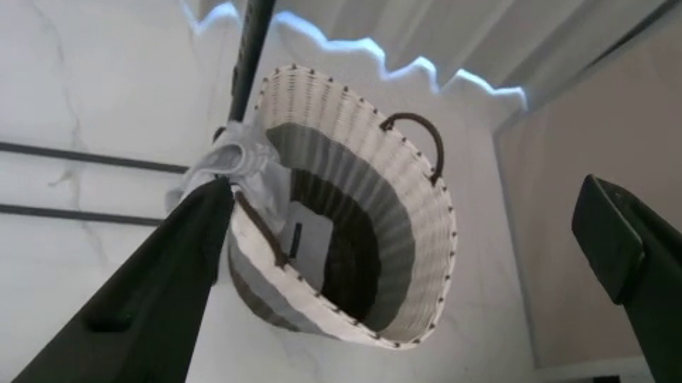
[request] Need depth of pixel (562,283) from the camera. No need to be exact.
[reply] The distance from the camera to pixel (562,283) is 122 centimetres.
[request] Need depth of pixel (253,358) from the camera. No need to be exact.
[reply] The distance from the camera to pixel (253,358) is 103 centimetres.
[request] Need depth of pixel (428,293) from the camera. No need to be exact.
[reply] The distance from the camera to pixel (428,293) is 79 centimetres.
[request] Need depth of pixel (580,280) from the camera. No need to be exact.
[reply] The distance from the camera to pixel (580,280) is 117 centimetres.
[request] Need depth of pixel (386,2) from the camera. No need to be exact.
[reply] The distance from the camera to pixel (386,2) is 135 centimetres.
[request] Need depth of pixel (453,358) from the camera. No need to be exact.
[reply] The distance from the camera to pixel (453,358) is 118 centimetres.
